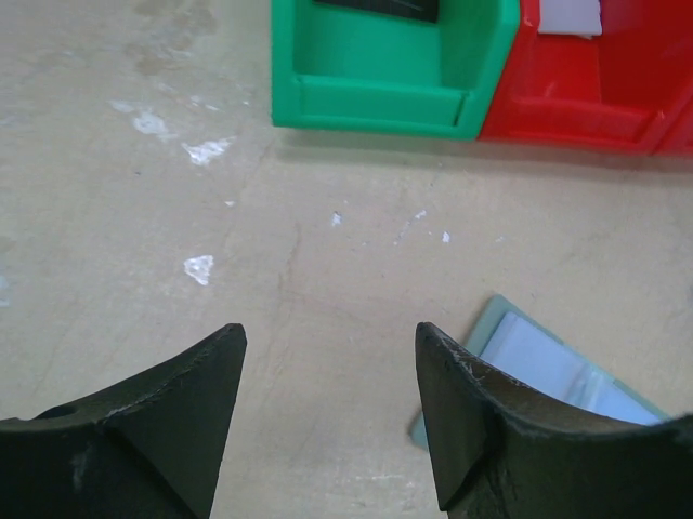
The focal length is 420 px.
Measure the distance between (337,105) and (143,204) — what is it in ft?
0.406

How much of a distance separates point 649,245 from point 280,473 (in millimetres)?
288

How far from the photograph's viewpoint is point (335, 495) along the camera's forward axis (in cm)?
24.0

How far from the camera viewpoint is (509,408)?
0.076 metres

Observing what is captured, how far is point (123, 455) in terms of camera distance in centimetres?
6.8

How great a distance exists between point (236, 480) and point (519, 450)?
21.4 centimetres

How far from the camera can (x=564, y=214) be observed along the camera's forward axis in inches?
11.26

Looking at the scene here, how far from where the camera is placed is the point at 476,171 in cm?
27.8

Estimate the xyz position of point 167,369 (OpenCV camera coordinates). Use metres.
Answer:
(-0.043, 0.025, 0.098)

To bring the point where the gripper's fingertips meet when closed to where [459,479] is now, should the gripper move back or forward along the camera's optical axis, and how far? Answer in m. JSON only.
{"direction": "back", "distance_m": 0.056}

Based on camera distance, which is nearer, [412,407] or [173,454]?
[173,454]

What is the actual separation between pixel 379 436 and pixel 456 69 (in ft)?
0.739

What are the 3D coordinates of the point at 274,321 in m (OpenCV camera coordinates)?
(-0.045, 0.034, 0.245)

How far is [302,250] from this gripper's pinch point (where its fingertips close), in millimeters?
111

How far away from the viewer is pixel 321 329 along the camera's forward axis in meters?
0.249

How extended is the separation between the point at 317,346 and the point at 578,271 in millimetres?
182

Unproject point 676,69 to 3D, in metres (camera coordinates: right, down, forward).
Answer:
(0.191, -0.114, 0.246)

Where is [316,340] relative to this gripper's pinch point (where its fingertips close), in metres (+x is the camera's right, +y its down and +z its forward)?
(-0.013, 0.020, 0.100)

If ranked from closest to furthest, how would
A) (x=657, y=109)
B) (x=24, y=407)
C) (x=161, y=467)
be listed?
(x=161, y=467) < (x=24, y=407) < (x=657, y=109)

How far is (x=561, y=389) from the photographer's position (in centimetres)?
26.7

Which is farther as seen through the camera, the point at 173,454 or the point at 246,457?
the point at 246,457

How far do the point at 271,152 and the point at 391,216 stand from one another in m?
0.084

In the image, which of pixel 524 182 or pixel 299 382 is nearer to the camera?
pixel 299 382

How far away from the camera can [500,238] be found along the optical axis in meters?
0.276

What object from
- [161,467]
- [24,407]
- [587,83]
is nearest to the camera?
[161,467]

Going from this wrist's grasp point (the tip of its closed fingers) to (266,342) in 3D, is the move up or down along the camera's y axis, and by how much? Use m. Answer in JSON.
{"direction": "down", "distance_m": 0.021}

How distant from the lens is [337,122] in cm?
23.6
